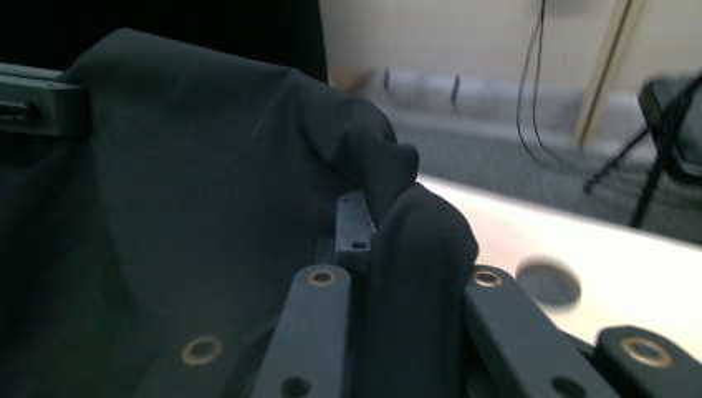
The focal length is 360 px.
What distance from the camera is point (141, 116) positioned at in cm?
16.4

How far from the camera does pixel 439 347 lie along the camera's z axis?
68 millimetres

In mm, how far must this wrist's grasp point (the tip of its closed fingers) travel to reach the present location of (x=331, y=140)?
35

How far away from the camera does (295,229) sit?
131mm

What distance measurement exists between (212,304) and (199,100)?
8.6 centimetres

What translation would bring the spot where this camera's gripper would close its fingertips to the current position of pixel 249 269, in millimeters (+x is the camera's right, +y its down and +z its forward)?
(-46, 20, 21)

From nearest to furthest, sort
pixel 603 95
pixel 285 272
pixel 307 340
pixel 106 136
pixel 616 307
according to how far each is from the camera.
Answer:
pixel 307 340 < pixel 285 272 < pixel 106 136 < pixel 616 307 < pixel 603 95

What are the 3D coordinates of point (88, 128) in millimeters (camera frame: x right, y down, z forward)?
(-124, -33, 169)

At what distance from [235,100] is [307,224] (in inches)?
2.42

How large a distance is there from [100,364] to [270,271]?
9.1 cm

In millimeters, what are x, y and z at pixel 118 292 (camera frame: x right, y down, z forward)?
(-103, 42, 159)

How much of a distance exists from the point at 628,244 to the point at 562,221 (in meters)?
0.058

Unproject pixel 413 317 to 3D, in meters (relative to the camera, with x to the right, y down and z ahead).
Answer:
(0.012, 0.023, 0.071)

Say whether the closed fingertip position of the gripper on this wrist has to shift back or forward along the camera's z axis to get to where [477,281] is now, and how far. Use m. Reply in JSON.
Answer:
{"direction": "back", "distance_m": 0.038}

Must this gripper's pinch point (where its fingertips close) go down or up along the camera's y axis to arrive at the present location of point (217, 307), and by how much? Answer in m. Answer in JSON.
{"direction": "down", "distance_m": 0.034}

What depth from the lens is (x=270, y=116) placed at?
0.450 feet

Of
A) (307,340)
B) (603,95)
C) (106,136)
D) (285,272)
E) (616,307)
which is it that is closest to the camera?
(307,340)

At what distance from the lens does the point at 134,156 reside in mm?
164

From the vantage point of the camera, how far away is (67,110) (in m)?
0.164

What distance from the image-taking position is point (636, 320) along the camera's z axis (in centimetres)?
28.5

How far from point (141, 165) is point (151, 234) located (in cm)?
3.2

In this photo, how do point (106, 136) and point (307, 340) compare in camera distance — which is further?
point (106, 136)

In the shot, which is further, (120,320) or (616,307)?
(616,307)

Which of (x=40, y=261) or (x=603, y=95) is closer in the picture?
(x=40, y=261)

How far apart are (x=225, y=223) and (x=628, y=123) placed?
1.451m

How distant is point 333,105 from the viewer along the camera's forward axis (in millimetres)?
135

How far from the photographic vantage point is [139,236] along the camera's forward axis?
0.526 feet
